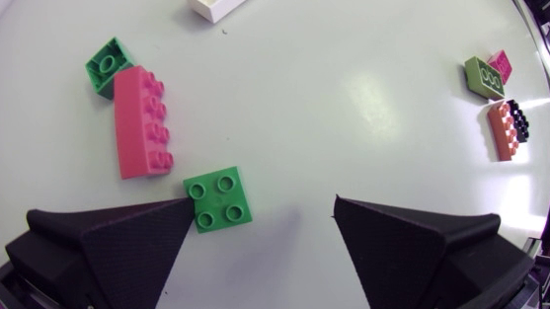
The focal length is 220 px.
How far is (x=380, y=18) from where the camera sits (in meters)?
0.153

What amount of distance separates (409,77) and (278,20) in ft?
0.371

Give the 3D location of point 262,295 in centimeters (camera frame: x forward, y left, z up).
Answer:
(13.2, 0.7, -9.7)

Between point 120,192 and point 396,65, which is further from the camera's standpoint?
point 396,65

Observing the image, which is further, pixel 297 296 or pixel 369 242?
pixel 297 296

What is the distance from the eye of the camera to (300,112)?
14.1cm

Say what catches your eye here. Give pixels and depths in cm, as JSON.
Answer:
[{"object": "small green brick", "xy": [215, 198], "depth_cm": 11.4}]

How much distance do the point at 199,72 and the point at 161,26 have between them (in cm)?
5.8

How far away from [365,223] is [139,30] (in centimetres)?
19.8

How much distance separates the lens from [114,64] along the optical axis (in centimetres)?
11.2

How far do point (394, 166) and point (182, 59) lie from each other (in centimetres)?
16.8

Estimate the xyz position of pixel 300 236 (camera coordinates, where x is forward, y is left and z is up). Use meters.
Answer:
(0.137, -0.017, -0.052)

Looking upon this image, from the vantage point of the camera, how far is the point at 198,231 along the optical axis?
114 mm

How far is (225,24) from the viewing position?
0.141 m

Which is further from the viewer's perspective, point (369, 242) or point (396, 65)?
point (396, 65)

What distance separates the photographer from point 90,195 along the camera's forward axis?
0.407 ft

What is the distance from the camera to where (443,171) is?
0.150 m

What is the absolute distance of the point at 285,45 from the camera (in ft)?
0.470
